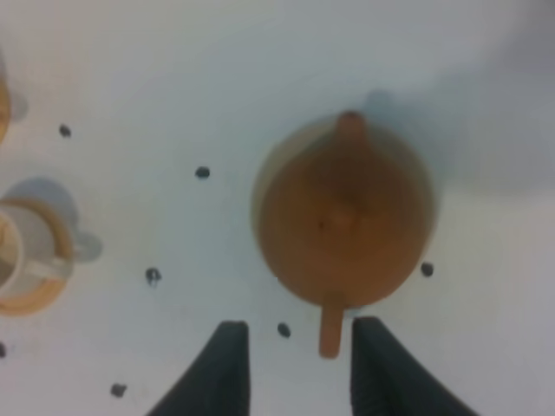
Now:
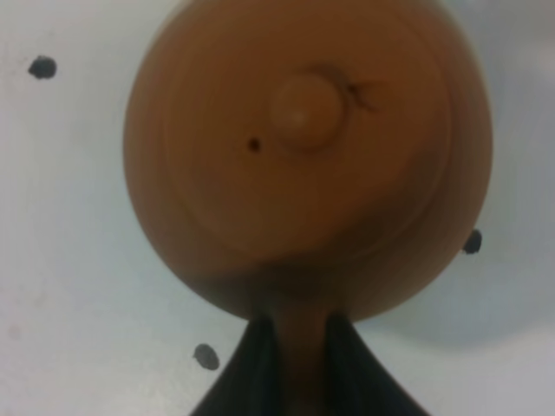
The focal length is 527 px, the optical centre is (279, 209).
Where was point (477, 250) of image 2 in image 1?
[431, 275]
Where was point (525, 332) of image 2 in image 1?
[457, 320]
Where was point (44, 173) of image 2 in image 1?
[201, 228]
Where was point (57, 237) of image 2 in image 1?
[206, 262]
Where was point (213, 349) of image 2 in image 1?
[288, 325]
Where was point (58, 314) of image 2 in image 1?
[205, 303]
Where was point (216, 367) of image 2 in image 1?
[289, 335]
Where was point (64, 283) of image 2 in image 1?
[209, 286]
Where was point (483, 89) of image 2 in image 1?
[433, 190]
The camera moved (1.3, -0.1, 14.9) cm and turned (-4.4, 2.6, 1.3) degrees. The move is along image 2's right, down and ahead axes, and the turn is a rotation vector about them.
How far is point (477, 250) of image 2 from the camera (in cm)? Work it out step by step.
Same point in image 1: (431, 275)
Lens distortion: small
With the camera's turn undone = (431, 275) rotated by (4.4, -2.6, -1.3) degrees = (406, 231)
Shift in x = 406 - 477 = -71 px
Pixels from centre = 406 - 279 = 127 px
Depth = (focal length * move right - pixels from centre * move ahead) / shift = (527 * 1.3 - 127 * 14.9) / (-71) = (685.1 - 1892.3) / (-71) = -1207.2 / (-71) = 17.0 cm
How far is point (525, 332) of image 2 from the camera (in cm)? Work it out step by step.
Same point in image 1: (457, 320)
Lens distortion: small
With the camera's turn undone = (457, 320) rotated by (4.4, -2.6, -1.3) degrees = (431, 273)
Shift in x = 431 - 525 = -94 px
Pixels from centre = 431 - 279 = 152 px
Depth = (focal length * move right - pixels from centre * move ahead) / shift = (527 * 1.3 - 152 * 14.9) / (-94) = (685.1 - 2264.8) / (-94) = -1579.7 / (-94) = 16.8 cm
